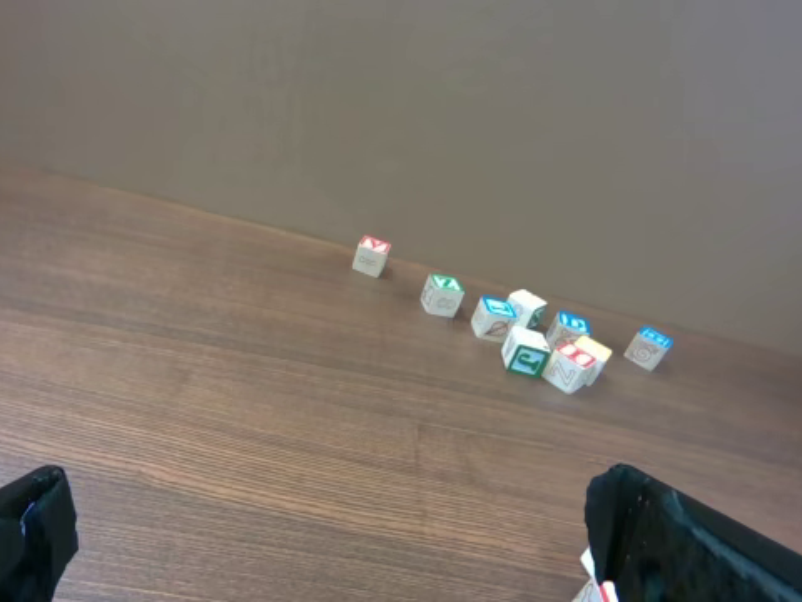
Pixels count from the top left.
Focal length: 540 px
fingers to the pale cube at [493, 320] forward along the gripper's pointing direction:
14.9 in
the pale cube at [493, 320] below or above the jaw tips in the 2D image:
above
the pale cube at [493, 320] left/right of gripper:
right
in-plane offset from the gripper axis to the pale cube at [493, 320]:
right by 5.6 in; down by 6.6 in
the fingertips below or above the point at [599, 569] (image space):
above
